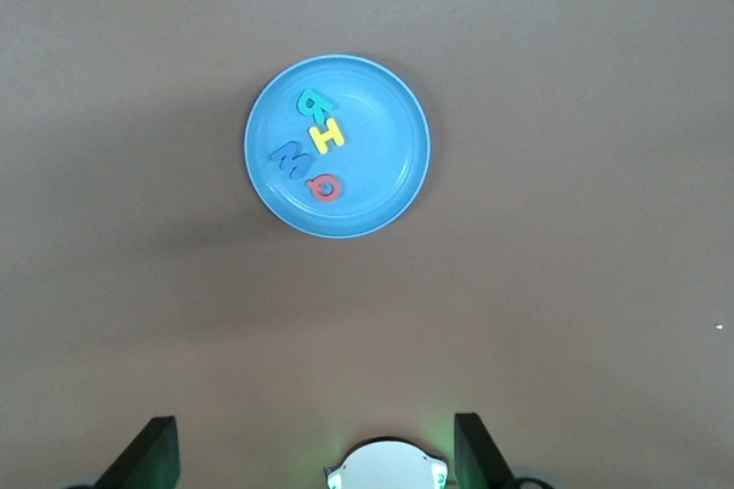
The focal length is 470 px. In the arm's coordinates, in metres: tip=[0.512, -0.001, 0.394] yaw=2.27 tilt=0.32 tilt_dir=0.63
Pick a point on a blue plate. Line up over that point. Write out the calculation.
Blue plate: at (336, 143)
Going straight down, the gripper lands at: (341, 152)
Gap right in the picture ~ -0.005 m
Gap up in the picture ~ 0.009 m
Picture right, in the arm's axes = (cos(yaw), sin(yaw)) = (cos(2.27), sin(2.27)) = (-0.644, 0.765)
Picture up, in the arm's axes = (-sin(yaw), cos(yaw)) = (-0.765, -0.644)
Move = gap right * picture right + gap up * picture up = -0.005 * (-0.644, 0.765) + 0.009 * (-0.765, -0.644) = (-0.004, -0.010) m
Target = tip + move = (0.512, -0.001) + (-0.004, -0.010) = (0.508, -0.011) m
Length of the move = sqrt((-0.004)**2 + (-0.010)**2) = 0.011 m
Lined up before moving (within 0.02 m)? 0.011 < 0.02, so yes
